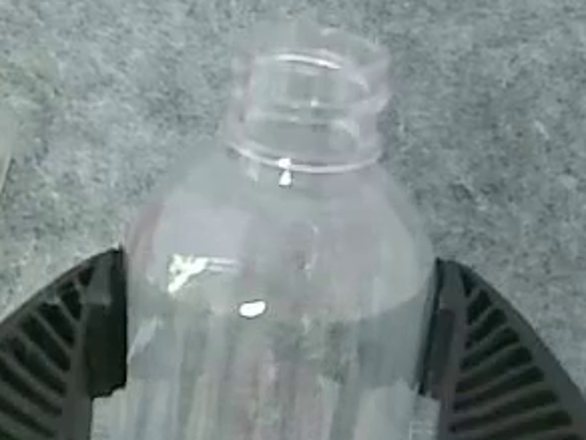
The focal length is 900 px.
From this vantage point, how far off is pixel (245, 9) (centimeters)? 28.3 cm
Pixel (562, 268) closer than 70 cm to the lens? yes
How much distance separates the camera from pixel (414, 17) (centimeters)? 28.2 cm
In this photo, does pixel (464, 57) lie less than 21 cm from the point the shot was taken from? no
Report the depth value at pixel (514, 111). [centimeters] 27.5 cm
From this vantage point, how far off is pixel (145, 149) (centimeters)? 27.2 cm
